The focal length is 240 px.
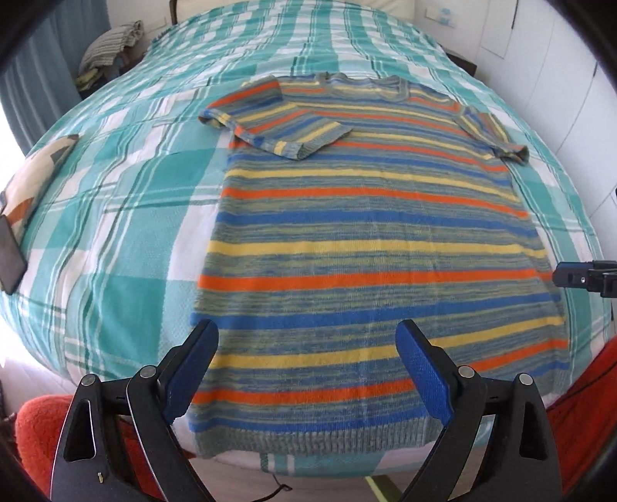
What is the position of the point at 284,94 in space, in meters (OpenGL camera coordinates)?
(-0.033, 0.254, -0.312)

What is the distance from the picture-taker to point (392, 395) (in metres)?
0.127

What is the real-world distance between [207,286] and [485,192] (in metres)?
0.302

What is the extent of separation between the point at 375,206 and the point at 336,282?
0.078 m

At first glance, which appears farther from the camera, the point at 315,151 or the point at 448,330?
the point at 315,151

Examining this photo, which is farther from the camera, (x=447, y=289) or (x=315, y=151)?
(x=315, y=151)

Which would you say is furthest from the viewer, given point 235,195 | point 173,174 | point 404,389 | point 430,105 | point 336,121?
point 430,105

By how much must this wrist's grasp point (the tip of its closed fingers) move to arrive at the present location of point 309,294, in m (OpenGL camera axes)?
(0.003, 0.009, -0.030)

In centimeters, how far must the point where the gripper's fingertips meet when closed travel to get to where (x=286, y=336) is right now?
2.7

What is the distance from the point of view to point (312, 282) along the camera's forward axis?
0.164 meters

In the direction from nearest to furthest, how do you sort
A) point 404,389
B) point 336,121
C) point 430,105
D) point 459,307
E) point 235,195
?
point 404,389, point 459,307, point 235,195, point 336,121, point 430,105

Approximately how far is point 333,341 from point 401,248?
8.9 cm

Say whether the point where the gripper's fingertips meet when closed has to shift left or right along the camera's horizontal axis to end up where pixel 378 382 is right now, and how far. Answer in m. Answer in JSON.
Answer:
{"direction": "right", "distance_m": 0.047}

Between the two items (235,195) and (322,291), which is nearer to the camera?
(322,291)

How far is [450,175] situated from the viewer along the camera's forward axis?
222 mm

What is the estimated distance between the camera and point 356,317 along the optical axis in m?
0.153

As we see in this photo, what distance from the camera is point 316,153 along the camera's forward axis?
0.768 ft

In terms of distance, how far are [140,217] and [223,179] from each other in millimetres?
97

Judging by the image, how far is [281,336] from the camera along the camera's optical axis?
5.81 inches

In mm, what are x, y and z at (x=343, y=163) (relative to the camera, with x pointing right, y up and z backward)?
(38, 94, -224)

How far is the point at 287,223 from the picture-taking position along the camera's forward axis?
187mm

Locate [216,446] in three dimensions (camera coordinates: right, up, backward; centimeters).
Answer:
(-5.8, -12.5, -11.2)

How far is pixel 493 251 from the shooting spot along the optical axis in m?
0.175

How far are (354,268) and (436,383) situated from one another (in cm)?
10.9

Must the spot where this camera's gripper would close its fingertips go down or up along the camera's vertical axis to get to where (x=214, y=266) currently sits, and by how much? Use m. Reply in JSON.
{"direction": "up", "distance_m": 0.027}

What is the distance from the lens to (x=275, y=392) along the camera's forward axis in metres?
0.131

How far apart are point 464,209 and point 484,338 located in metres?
0.127
